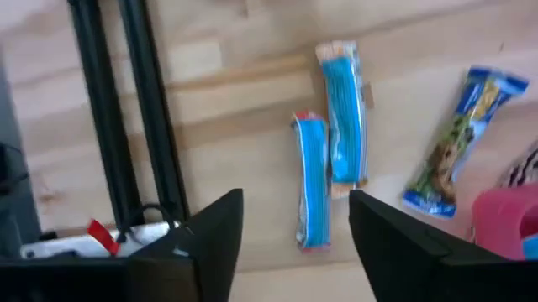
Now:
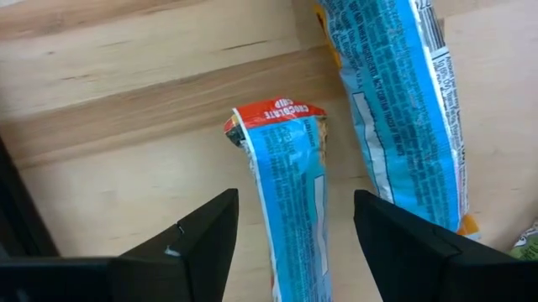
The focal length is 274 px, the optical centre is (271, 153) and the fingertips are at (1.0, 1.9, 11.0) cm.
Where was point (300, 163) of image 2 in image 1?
[317, 135]
